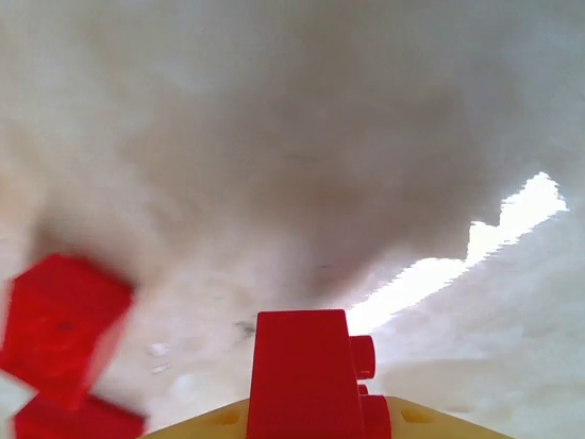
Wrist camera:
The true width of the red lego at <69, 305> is 38 millimetres.
